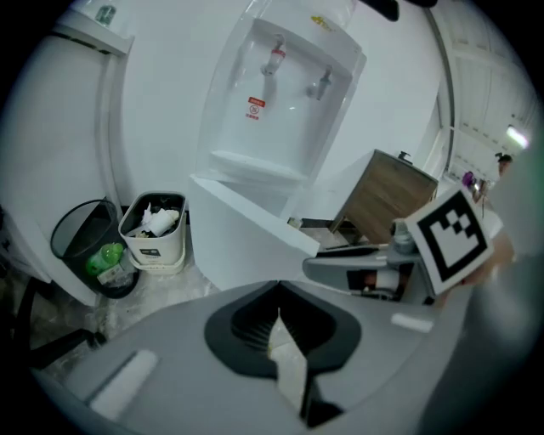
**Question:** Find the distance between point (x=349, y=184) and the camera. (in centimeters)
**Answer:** 81.7 centimeters.

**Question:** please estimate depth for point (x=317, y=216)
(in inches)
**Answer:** 36.0 inches.

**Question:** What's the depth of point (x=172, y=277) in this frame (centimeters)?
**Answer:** 38.4 centimeters.

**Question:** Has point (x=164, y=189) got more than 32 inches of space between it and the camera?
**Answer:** No.

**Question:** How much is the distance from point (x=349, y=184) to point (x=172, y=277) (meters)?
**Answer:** 1.113 meters.

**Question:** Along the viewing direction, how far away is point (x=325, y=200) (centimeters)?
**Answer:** 83.5 centimeters.

